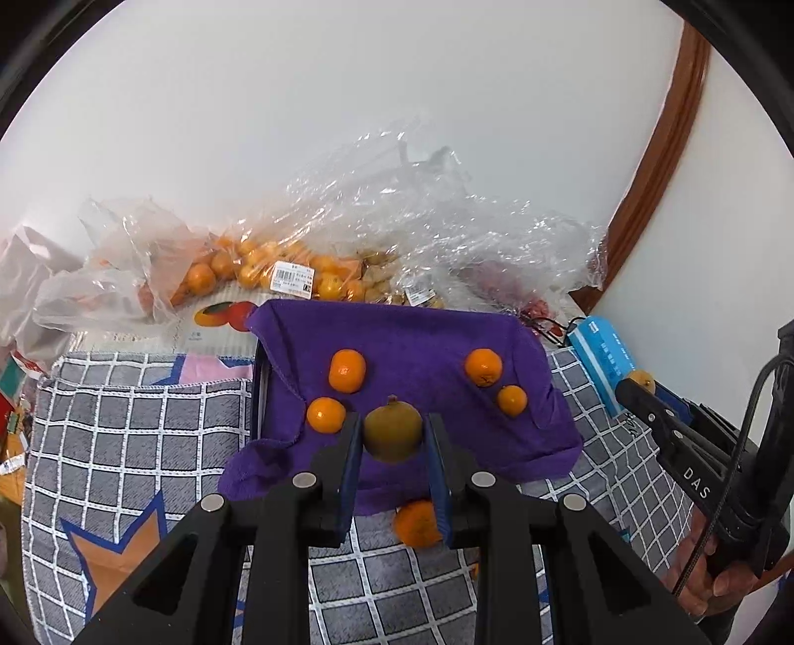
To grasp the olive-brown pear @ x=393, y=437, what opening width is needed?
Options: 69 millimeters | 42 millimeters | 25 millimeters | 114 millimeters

25 millimeters

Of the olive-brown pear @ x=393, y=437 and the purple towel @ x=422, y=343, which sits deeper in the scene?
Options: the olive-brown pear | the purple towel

the purple towel

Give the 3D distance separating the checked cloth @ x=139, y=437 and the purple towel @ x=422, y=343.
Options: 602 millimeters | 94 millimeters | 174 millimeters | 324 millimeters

324 millimeters

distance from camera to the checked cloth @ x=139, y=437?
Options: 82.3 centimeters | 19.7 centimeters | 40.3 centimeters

19.7 centimeters

